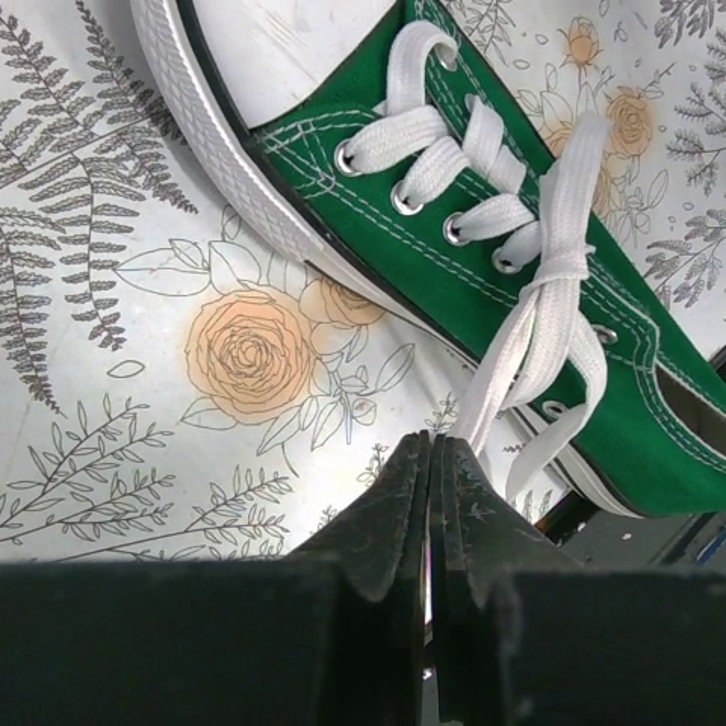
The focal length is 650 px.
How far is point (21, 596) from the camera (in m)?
0.032
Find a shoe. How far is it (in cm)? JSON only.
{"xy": [371, 150], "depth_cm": 16.6}
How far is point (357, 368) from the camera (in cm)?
21.7
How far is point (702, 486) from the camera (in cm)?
22.1
